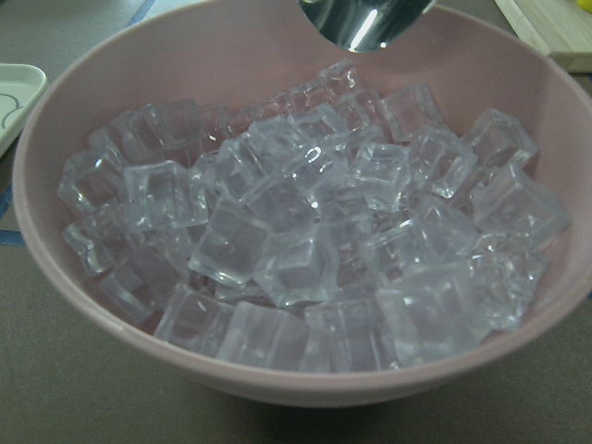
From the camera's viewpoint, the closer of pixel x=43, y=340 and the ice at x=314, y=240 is the ice at x=314, y=240.
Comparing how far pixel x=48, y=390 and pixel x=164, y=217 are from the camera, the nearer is pixel x=164, y=217.
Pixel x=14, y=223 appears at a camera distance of 247 millimetres.
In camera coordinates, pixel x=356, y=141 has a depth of 205 millimetres.
